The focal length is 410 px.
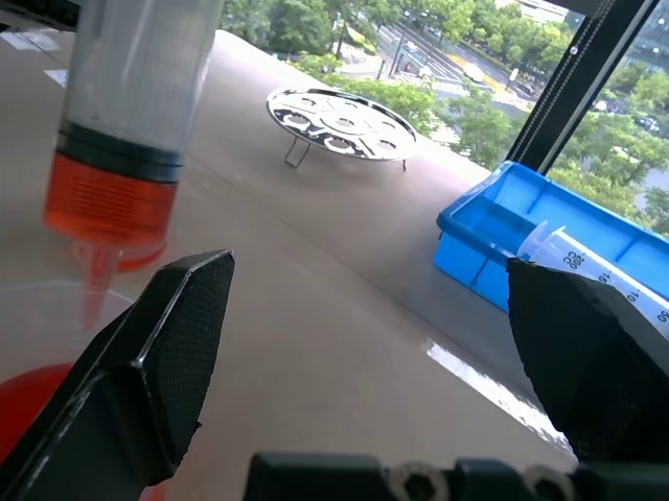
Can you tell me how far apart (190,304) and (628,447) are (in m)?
0.08

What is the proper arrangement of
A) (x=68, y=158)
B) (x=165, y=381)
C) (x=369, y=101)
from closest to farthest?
1. (x=165, y=381)
2. (x=68, y=158)
3. (x=369, y=101)

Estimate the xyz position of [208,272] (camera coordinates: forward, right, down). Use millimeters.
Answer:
(86, -24, 5)

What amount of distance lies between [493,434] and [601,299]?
0.747 ft

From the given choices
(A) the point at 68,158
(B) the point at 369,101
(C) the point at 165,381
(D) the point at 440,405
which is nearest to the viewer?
(C) the point at 165,381

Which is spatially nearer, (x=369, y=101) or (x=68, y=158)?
(x=68, y=158)

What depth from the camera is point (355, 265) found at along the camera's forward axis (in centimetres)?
36.6

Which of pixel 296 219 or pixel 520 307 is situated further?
pixel 296 219

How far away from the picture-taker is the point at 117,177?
4.71 inches

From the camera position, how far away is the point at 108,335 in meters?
0.07

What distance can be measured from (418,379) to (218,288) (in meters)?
0.23

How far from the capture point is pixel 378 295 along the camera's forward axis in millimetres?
342

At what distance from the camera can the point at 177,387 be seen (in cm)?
7.0

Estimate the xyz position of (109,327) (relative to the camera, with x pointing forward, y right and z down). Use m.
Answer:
(0.067, -0.035, 0.013)

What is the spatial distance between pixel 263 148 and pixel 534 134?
46.5 cm

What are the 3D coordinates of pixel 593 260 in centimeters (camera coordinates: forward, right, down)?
(36.8, 24.1, 1.1)

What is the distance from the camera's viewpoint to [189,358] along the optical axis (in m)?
0.07

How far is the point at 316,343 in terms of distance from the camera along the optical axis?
28.8cm

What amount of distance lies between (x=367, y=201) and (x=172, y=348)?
1.305 ft

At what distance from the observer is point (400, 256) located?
391 millimetres

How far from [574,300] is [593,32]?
2.258 ft

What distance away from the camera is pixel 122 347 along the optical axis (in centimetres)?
6.1

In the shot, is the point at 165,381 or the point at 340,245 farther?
the point at 340,245
